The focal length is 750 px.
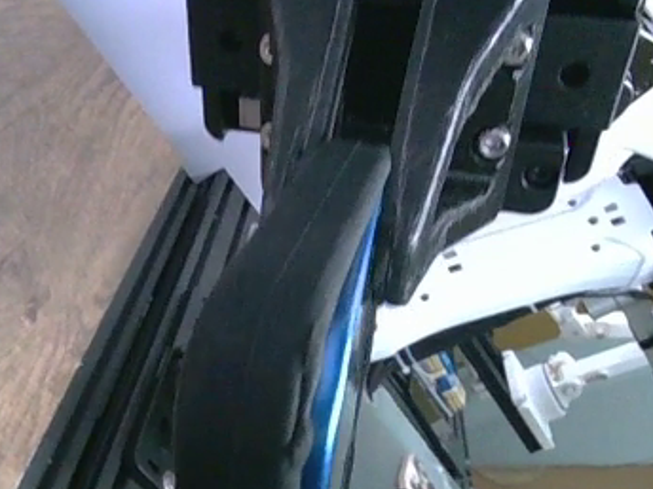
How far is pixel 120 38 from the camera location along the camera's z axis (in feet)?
2.353

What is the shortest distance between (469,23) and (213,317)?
86mm

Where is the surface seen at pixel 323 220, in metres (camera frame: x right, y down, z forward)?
(0.000, -0.003, 0.086)

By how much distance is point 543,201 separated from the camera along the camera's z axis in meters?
0.181

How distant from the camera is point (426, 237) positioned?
11.6 cm

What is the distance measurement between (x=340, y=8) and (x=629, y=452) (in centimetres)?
371.5

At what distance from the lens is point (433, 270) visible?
0.466 meters

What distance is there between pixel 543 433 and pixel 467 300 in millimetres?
1110

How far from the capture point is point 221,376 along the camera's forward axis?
0.212 ft

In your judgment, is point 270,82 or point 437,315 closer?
point 270,82

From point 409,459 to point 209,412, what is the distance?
32.35 inches

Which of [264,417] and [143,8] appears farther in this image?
[143,8]

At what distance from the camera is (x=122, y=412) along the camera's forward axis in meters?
0.467

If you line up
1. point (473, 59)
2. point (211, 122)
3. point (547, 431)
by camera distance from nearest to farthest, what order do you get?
point (473, 59), point (211, 122), point (547, 431)

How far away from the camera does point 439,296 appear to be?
469 millimetres

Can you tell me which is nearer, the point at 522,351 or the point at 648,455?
the point at 522,351

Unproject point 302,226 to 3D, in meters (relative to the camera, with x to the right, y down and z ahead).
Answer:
(-0.003, -0.002, 0.084)

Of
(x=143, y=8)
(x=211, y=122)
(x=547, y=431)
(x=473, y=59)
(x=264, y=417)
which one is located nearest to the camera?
(x=264, y=417)

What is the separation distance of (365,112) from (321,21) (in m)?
0.045

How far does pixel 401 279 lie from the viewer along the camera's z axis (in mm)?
110

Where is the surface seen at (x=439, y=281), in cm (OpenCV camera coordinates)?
(6.9, 2.3, 46.7)

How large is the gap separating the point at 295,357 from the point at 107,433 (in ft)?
1.377

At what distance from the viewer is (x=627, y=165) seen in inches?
19.23
